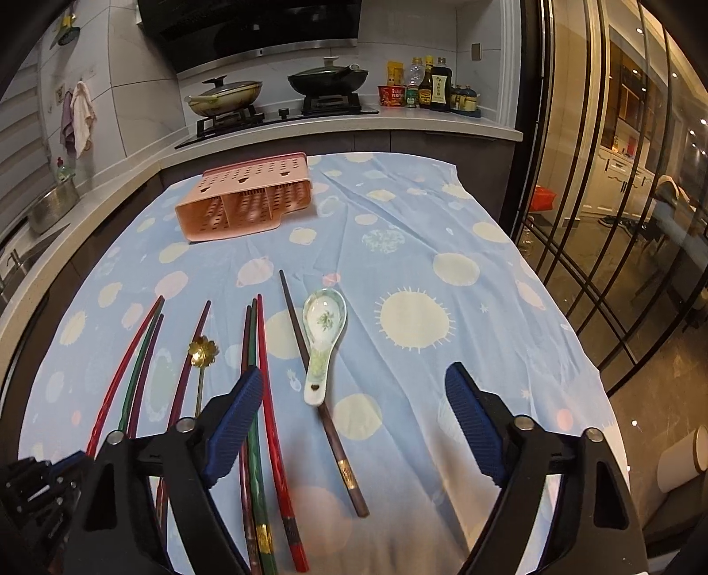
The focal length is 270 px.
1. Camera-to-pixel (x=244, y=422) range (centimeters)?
Pixel (x=244, y=422) is at a depth of 8.7 cm.
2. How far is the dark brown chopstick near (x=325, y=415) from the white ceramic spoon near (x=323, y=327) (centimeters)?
Measured point to point, the dark brown chopstick near (x=325, y=415) and the white ceramic spoon near (x=323, y=327) are 8.0 cm apart.
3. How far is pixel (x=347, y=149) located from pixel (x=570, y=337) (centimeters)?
The real-world distance between pixel (x=347, y=149) and pixel (x=570, y=337) is approximately 82.1 cm.
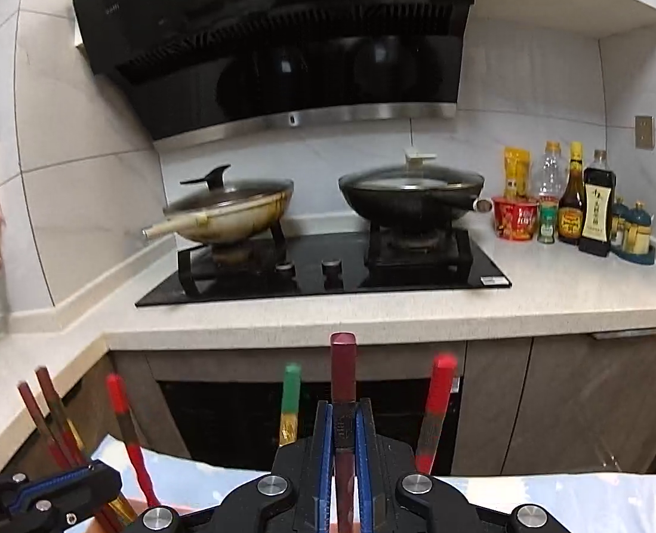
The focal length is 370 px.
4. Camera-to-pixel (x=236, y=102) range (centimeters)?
Pixel (x=236, y=102) is at a depth of 94.4 cm.
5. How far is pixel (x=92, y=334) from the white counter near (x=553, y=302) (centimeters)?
Measured point to point, pixel (x=92, y=334) and the white counter near (x=553, y=302) are 86.0 cm apart.
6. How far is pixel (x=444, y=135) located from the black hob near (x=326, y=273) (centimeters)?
The real-world distance between pixel (x=444, y=135) and the black hob near (x=326, y=273) is approximately 60.0 cm.
